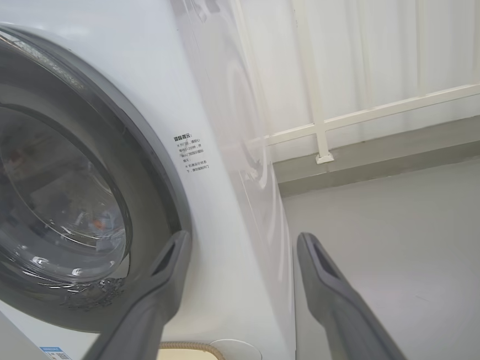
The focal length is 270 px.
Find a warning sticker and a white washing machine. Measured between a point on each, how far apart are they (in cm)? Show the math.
Warning sticker: at (190, 150), depth ~ 32.4 cm
White washing machine: at (115, 162), depth ~ 31.1 cm
Difference in the image plane ~ 8.6 cm
Depth difference = 32.4 - 31.1 = 1.3 cm
Straight-line distance = sqrt(difference in the image plane**2 + depth difference**2) = sqrt(8.6**2 + 1.3**2) = 8.7 cm
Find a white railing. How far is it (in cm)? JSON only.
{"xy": [323, 123], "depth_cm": 115.7}
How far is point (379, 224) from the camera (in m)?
0.86
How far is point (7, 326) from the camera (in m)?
1.02
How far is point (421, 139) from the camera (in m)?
1.12
